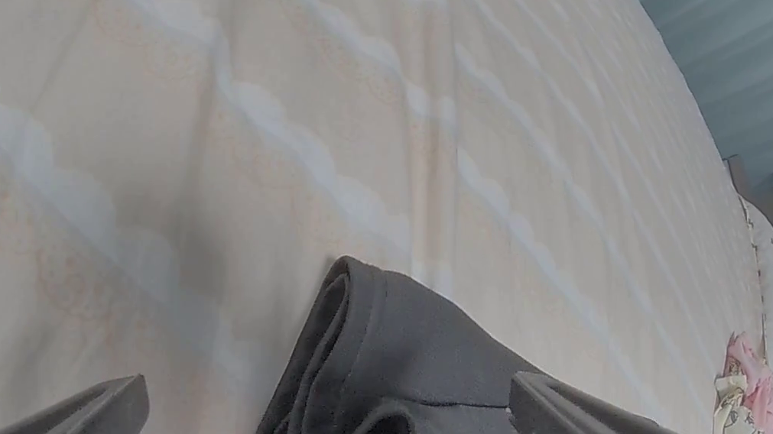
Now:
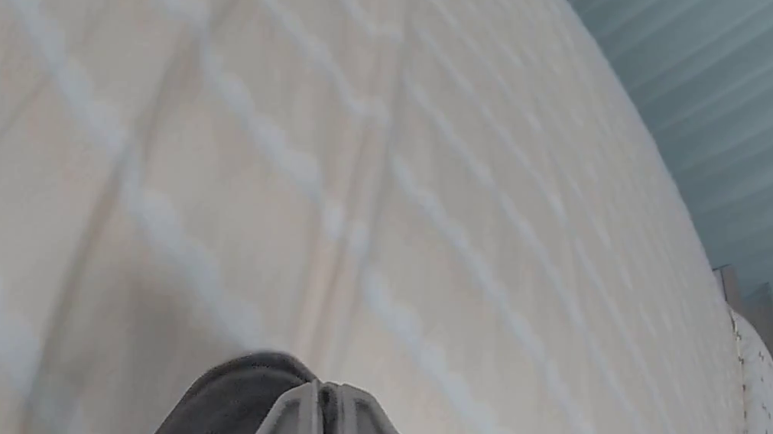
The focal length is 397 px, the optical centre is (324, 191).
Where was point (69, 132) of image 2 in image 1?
[147, 31]
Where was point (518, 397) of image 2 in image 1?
[591, 266]
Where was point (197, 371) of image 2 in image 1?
[329, 259]
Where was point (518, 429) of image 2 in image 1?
[595, 297]
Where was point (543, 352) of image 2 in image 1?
[603, 224]
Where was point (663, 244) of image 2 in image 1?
[679, 130]
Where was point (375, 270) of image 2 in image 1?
[461, 147]
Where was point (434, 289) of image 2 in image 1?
[512, 165]
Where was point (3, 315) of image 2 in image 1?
[118, 234]
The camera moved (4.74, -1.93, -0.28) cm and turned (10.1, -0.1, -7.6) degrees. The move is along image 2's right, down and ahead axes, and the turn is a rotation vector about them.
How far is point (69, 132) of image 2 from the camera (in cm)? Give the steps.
In image 1: (147, 31)
Lens distortion: too large to triangulate
Depth ≈ 15.0 cm
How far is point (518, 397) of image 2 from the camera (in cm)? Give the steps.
In image 1: (591, 266)
Lens distortion: too large to triangulate
Depth ≈ 23.5 cm
